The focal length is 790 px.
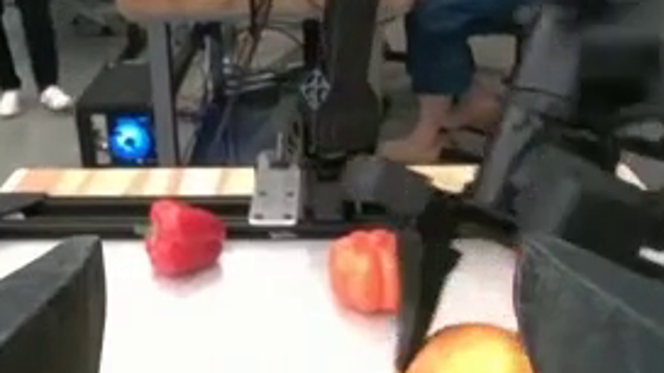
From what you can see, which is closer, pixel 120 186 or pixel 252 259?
pixel 252 259

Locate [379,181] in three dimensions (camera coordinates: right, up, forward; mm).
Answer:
(23, 3, 411)

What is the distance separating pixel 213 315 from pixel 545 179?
0.383m

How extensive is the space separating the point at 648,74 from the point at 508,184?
86 mm

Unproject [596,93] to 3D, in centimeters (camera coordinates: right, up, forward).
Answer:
(12.9, 4.7, 40.6)

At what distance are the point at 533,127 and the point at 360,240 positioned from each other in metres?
0.305

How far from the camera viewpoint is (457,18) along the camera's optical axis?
2.277 meters

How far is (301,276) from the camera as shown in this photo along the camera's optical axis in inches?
29.93

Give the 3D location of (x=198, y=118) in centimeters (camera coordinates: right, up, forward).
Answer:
(-45.9, 23.5, 266.7)

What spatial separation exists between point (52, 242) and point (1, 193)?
0.124 m

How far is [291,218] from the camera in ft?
2.728

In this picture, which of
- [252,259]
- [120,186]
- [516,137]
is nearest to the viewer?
[516,137]

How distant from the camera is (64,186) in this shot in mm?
923

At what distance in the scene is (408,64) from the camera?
2449 mm

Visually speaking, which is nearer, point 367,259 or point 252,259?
point 367,259

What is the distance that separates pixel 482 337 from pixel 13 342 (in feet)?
1.389

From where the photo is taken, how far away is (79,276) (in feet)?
0.294

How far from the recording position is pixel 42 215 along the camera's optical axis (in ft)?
2.779

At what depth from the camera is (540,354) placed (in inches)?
4.04

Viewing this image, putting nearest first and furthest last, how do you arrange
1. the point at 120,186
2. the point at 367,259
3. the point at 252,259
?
the point at 367,259
the point at 252,259
the point at 120,186

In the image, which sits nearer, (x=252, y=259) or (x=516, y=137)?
(x=516, y=137)

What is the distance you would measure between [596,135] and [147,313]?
43.8 centimetres

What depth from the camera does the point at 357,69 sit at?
72.6cm
